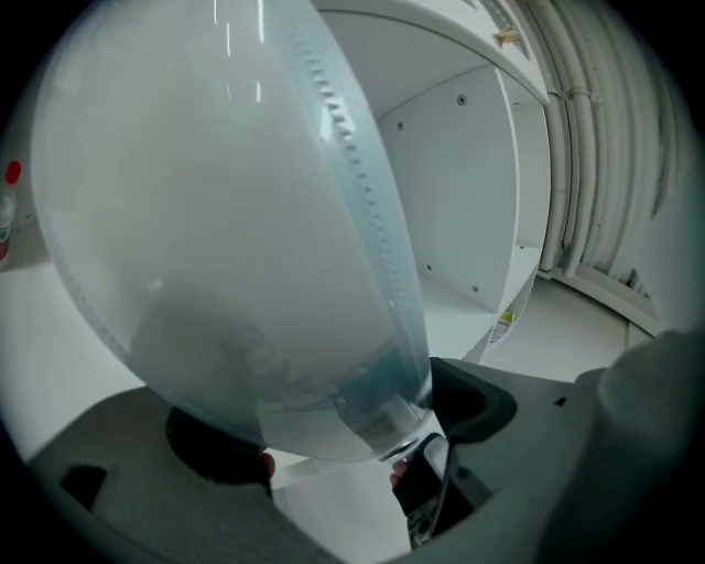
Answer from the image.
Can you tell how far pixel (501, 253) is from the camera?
202 millimetres
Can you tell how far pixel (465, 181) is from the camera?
195 millimetres
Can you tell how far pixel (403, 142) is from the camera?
244 millimetres
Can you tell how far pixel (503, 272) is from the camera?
212 millimetres
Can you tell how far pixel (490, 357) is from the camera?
430 millimetres
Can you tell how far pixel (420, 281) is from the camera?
397 millimetres
